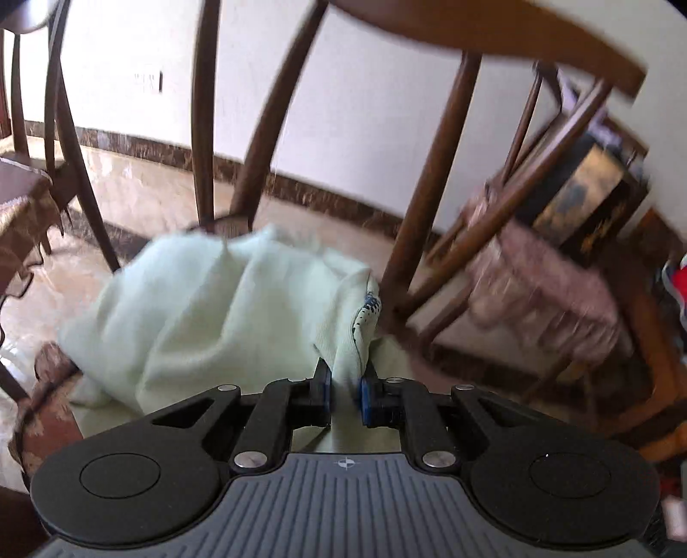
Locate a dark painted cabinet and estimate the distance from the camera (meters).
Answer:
(575,193), 0.572 meters

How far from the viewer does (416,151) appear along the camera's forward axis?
995mm

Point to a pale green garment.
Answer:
[206,318]

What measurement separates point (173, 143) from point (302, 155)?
590mm

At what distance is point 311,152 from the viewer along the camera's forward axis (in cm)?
107.2

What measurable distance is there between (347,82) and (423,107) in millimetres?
251

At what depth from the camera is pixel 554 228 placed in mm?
651

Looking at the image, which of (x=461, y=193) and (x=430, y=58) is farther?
(x=461, y=193)

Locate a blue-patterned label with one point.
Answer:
(370, 307)

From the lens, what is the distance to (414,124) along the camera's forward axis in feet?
3.038

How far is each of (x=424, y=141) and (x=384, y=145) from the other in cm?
13.6

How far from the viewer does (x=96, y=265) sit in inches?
32.63

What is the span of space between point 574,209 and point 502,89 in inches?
17.67

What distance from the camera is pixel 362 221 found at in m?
1.215

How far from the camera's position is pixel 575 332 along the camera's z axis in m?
0.591

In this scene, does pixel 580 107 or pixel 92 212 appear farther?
pixel 92 212

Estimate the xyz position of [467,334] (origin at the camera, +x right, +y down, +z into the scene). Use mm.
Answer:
(429, 175, 1063)

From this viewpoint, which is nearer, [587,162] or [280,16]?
[587,162]

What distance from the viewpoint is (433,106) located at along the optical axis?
86.5 centimetres

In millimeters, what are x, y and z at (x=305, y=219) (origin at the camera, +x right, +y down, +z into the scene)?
(-148, -246, 1204)
